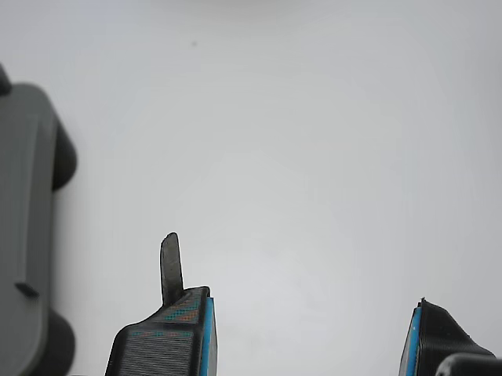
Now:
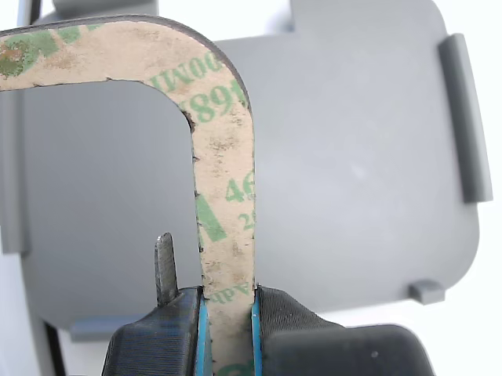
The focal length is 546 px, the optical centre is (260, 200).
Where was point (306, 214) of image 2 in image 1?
out of view
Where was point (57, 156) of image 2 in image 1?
out of view
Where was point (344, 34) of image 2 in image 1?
out of view
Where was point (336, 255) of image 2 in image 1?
out of view
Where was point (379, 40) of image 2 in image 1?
out of view
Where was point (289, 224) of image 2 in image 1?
out of view
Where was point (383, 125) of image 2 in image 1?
out of view
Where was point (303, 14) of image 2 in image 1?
out of view
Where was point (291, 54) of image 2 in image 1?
out of view
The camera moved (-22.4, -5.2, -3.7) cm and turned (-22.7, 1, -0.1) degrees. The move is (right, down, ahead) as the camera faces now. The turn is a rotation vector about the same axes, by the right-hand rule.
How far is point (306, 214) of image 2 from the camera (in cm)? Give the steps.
Match in image 1: out of view, so can't triangulate
Estimated depth ≈ 27.1 cm
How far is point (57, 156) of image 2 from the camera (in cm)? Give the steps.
Match in image 1: out of view, so can't triangulate
Estimated depth ≈ 26.5 cm
